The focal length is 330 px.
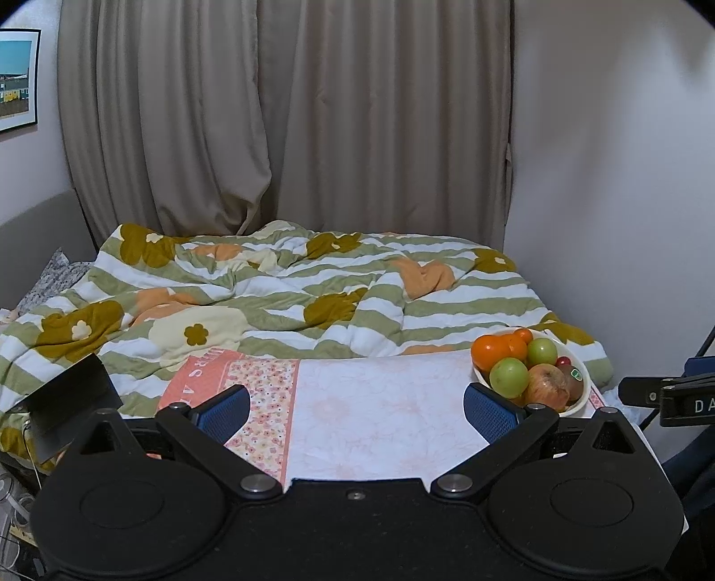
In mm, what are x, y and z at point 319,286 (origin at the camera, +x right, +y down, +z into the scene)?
(-122, -84, 1061)

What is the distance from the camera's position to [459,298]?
3.349 feet

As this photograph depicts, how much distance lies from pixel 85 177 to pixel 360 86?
1.384m

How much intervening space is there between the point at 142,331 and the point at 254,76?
1.052m

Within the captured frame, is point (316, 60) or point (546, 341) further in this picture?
point (316, 60)

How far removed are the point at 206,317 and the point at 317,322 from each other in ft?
1.016

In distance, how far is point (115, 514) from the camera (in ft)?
0.136

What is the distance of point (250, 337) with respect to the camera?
0.847m

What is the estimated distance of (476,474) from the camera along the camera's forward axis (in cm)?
6.5

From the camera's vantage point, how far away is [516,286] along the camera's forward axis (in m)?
1.058

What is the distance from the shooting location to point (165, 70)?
0.955 m

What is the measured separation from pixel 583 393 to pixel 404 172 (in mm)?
1287

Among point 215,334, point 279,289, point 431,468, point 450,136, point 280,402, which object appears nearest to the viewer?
point 431,468

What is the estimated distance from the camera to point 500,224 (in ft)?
4.803

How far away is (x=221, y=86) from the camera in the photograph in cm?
104.6

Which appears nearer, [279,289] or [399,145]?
[279,289]

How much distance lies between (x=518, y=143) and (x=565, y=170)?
14.12 inches

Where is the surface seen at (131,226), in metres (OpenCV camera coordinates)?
(-0.868, -0.330, 1.037)

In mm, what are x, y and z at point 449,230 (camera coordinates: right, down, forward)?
(470, -420, 1635)

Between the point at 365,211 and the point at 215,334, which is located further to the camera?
the point at 365,211

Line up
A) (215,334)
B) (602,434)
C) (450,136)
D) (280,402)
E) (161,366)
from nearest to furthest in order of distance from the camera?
(602,434) < (280,402) < (161,366) < (215,334) < (450,136)

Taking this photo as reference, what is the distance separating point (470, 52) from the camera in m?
1.076

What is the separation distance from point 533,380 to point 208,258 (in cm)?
107.3
